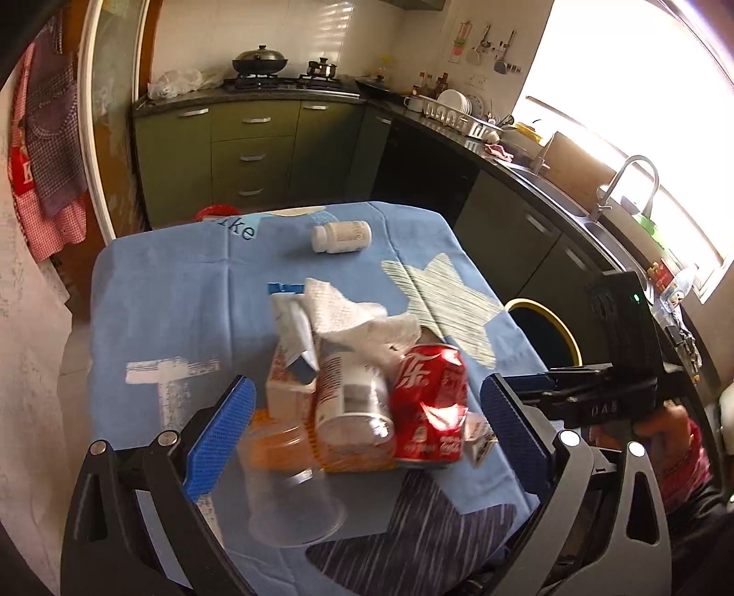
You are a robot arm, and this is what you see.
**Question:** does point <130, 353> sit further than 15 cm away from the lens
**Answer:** Yes

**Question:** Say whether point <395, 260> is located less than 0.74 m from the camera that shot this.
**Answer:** Yes

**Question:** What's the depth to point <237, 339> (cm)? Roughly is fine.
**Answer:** 30 cm

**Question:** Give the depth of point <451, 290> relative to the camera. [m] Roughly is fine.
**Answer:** 0.44 m

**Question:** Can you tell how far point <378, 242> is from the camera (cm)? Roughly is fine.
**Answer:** 47 cm

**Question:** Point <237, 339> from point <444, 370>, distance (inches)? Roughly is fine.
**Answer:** 9 in

